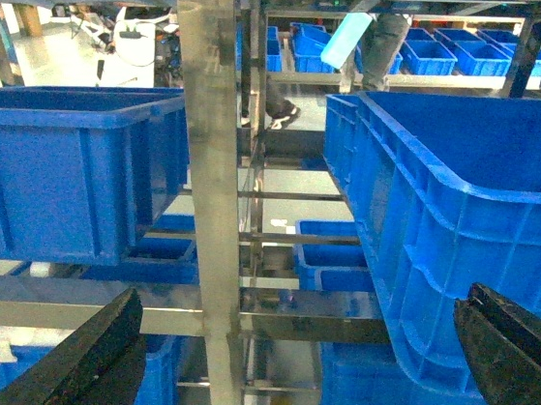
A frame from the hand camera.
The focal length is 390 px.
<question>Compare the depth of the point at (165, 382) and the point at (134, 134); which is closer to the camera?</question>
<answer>The point at (134, 134)</answer>
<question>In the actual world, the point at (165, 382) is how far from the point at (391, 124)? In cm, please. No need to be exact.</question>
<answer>56 cm</answer>
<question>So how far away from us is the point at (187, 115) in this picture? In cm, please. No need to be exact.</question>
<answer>31 cm</answer>
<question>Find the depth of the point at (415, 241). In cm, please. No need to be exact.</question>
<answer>31 cm</answer>
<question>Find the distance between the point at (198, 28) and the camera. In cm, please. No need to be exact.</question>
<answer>28 cm</answer>
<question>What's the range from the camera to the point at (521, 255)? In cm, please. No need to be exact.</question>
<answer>25 cm</answer>
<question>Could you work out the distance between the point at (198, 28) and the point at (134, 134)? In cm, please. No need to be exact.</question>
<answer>21 cm</answer>
